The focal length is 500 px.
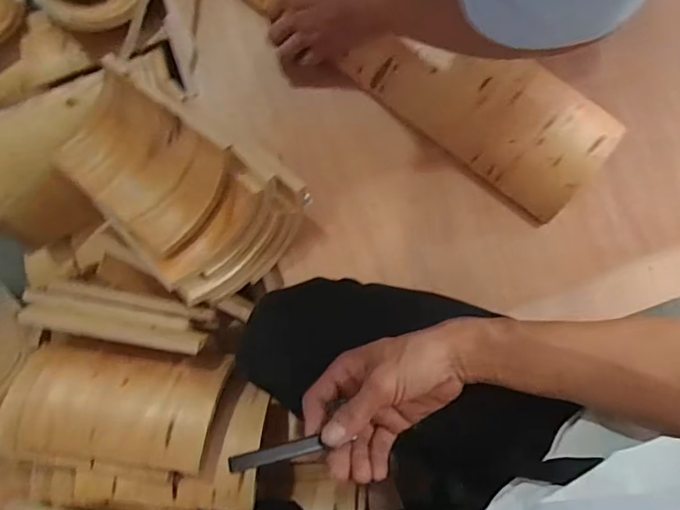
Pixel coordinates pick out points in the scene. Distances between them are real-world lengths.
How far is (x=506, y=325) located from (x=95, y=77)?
1.910 ft

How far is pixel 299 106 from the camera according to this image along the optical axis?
0.63m

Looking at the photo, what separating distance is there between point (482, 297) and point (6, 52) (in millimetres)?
853

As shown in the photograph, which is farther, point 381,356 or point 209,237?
point 209,237

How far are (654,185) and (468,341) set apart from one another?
1.125 ft

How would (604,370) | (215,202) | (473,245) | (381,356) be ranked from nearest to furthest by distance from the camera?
(604,370) < (381,356) < (215,202) < (473,245)

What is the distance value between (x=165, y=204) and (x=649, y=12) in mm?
595

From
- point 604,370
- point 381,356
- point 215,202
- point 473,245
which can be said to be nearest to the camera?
point 604,370

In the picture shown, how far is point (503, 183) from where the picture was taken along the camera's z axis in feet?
1.89

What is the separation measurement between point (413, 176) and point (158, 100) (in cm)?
29.8

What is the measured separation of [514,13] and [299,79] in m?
0.36

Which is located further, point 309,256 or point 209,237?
point 309,256

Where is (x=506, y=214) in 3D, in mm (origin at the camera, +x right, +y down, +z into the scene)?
(195, -48, 585)

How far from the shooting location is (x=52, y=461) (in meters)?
0.56

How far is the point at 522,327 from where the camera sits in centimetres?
37.3

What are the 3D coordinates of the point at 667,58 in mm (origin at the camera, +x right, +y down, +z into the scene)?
(378, -227, 570)

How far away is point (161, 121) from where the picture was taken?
0.55m

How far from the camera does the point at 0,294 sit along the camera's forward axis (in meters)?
0.80

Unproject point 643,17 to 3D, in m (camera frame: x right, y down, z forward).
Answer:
(0.351, -0.275, 0.572)

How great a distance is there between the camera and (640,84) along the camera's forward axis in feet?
1.88

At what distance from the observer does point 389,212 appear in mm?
613

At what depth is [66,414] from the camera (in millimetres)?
551

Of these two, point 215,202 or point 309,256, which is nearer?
point 215,202
